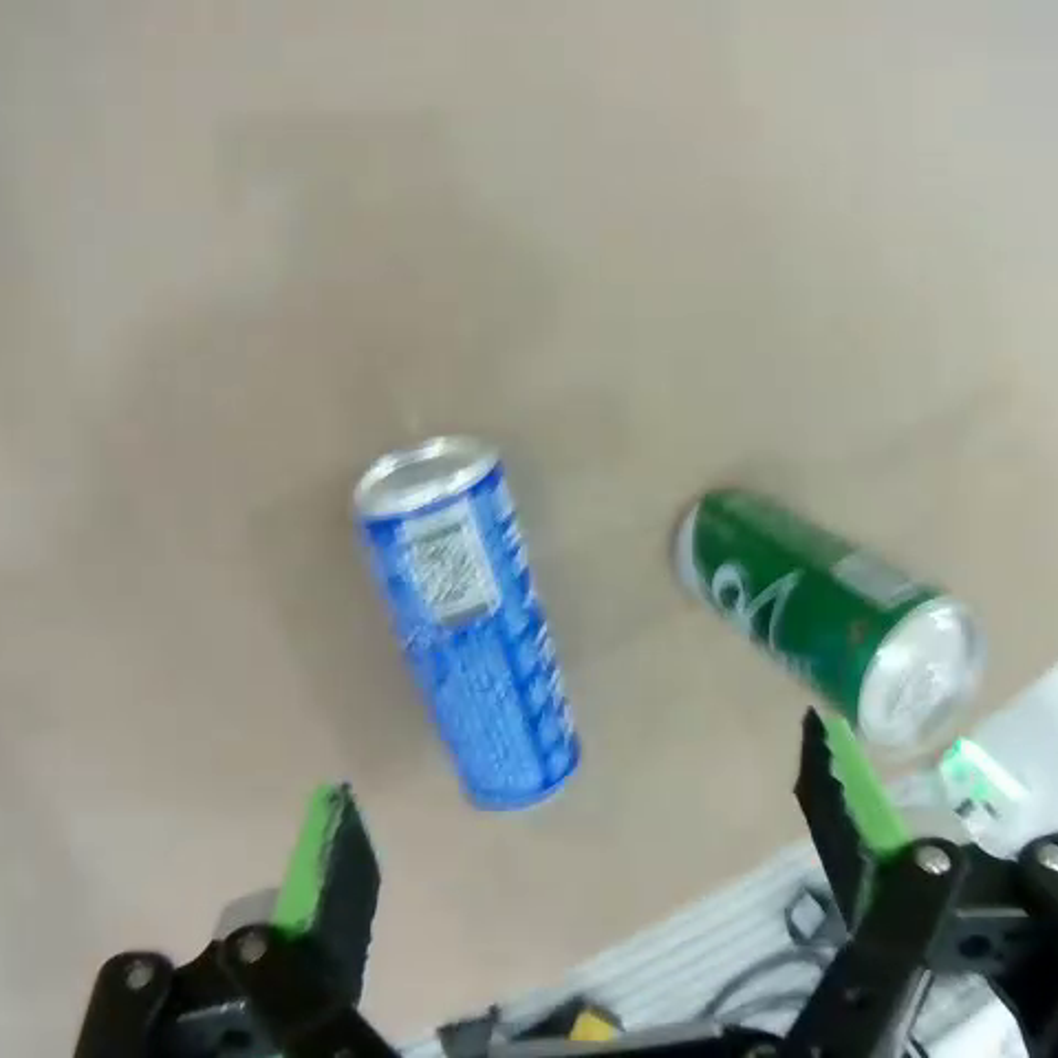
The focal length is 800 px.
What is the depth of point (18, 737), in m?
0.28
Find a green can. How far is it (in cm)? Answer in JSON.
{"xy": [832, 624], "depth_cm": 24.0}
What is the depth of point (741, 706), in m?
0.38
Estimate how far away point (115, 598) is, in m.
0.28
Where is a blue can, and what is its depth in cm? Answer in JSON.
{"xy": [468, 624], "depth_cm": 26.7}
